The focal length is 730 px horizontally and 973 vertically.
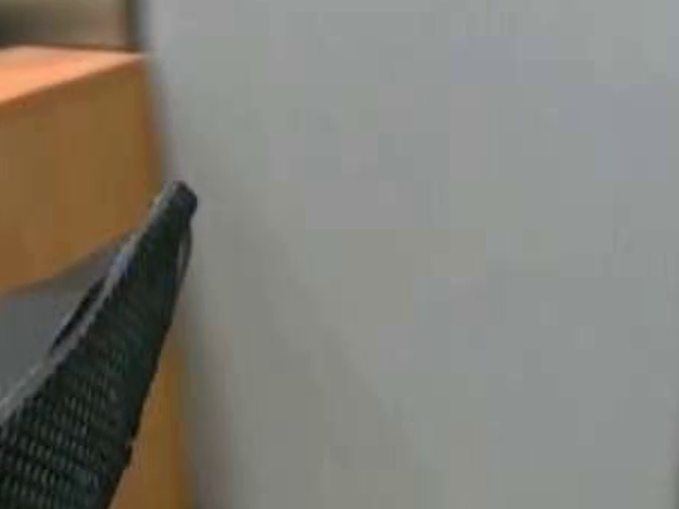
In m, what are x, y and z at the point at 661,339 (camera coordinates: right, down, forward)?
(0.281, 0.057, 0.610)

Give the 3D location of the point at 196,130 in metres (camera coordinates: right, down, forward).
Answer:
(-0.142, -0.095, 0.777)

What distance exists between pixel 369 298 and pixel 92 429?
0.638 meters

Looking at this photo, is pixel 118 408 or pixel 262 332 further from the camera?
pixel 262 332

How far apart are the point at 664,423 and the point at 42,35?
0.706 m

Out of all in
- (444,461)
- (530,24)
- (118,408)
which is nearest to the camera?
(118,408)

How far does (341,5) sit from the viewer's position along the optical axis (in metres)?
0.673

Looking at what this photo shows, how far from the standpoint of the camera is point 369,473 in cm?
78.6

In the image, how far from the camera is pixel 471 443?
72.2cm

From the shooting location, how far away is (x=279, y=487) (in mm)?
845

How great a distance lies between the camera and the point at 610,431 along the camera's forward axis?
652 mm

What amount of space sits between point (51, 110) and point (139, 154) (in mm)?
116

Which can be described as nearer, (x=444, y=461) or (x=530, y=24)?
(x=530, y=24)

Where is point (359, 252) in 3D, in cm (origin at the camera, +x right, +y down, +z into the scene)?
(2.1, -0.1, 72.5)

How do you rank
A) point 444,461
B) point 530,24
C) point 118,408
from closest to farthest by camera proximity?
point 118,408
point 530,24
point 444,461

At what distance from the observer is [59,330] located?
0.096 metres

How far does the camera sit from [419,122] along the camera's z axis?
0.665 meters

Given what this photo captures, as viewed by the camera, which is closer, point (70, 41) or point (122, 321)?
point (122, 321)

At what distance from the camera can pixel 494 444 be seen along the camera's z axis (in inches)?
27.95

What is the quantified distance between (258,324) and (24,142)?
10.45 inches

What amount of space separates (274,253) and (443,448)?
0.227 metres

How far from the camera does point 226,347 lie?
82.8 centimetres

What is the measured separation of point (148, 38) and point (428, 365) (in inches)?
14.83
